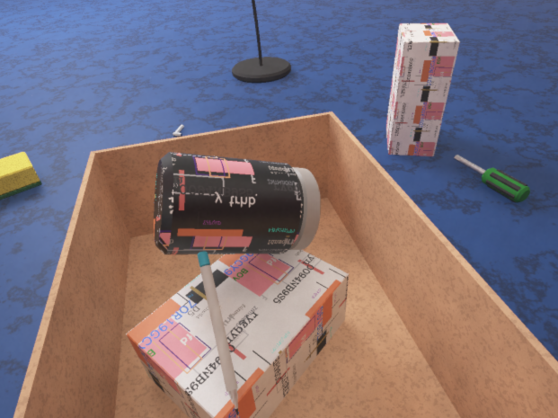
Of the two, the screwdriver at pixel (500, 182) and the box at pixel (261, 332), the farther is the screwdriver.
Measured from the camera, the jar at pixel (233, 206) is 26.0 cm away.
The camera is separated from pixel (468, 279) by 23.2 cm.
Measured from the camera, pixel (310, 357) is 30.7 cm away.
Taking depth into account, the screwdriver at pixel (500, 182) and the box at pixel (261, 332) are 37.4 cm apart.
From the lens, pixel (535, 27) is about 106.1 cm away.
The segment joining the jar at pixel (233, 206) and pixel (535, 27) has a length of 121.8 cm.
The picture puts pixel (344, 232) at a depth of 43.7 cm.
